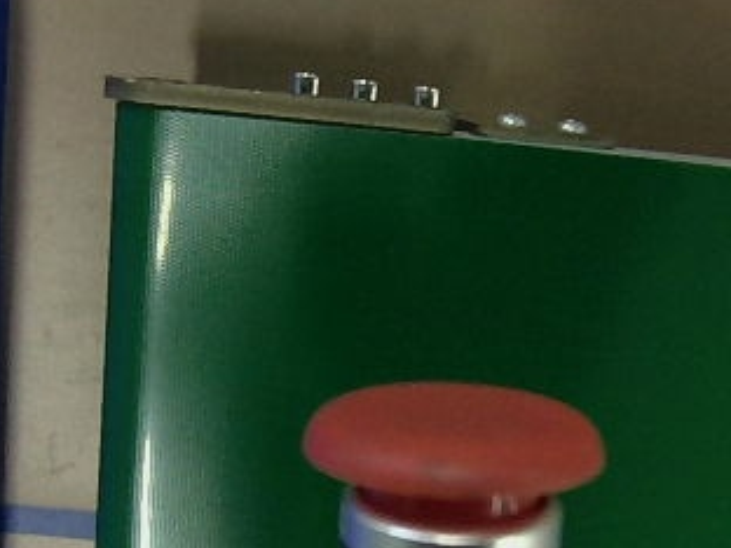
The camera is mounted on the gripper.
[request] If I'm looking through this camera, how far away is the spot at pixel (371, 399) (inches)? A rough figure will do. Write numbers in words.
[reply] Six inches.
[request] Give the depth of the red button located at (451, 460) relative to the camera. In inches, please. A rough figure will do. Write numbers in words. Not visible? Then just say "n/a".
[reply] Six inches.
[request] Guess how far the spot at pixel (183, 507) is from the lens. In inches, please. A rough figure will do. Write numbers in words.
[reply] Eleven inches.
